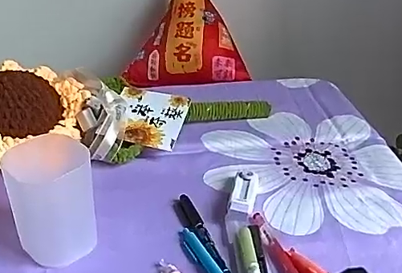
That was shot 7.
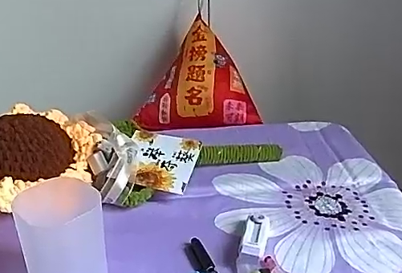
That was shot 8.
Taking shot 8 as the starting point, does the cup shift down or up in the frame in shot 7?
up
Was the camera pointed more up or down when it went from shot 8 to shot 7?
down
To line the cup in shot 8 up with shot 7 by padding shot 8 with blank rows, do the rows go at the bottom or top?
bottom
